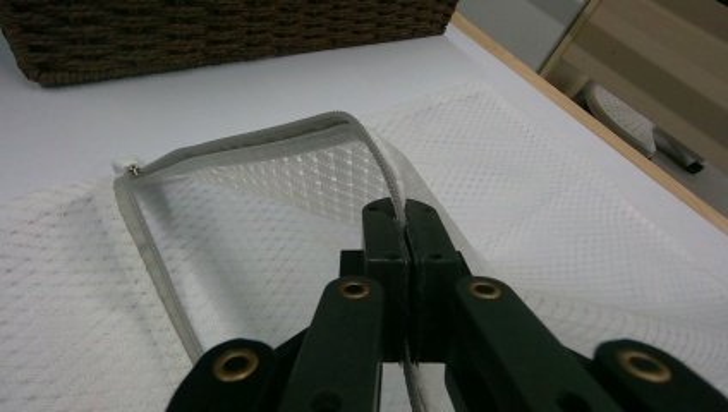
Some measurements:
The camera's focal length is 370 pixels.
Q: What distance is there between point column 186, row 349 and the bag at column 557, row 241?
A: 23.2 cm
